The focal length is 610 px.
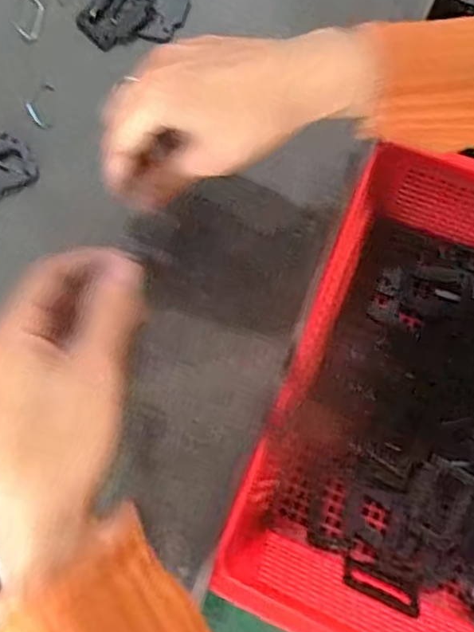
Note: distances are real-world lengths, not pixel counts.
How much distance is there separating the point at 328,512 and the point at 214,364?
168 millimetres

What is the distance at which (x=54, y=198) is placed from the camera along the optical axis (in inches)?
15.03

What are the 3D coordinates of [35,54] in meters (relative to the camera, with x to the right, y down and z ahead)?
(-0.137, -0.180, 0.397)

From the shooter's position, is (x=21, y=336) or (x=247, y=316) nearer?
(x=21, y=336)

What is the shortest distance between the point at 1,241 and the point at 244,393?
0.572 feet

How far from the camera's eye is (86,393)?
0.857 feet

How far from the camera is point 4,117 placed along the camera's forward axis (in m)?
0.39

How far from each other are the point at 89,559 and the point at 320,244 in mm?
208

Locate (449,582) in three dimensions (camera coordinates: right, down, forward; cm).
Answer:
(14.6, 17.3, 44.9)

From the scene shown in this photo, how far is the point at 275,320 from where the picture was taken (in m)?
0.37

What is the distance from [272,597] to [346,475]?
0.402 ft

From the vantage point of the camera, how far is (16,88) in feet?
1.29

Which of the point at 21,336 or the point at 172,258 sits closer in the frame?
the point at 21,336

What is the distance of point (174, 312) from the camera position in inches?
14.38

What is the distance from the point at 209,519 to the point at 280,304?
4.71 inches

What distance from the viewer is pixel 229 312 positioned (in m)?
0.37

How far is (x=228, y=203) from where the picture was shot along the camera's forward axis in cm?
37.3

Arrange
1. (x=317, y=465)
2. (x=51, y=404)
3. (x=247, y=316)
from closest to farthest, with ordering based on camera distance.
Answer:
(x=51, y=404) → (x=247, y=316) → (x=317, y=465)

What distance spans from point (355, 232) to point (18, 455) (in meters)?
0.25

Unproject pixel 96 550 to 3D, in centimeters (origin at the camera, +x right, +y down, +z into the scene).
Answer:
(-5.0, 8.1, 24.9)

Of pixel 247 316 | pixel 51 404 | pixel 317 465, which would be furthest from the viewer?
pixel 317 465

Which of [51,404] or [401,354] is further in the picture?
[401,354]

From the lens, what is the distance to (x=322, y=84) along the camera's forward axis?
267 mm
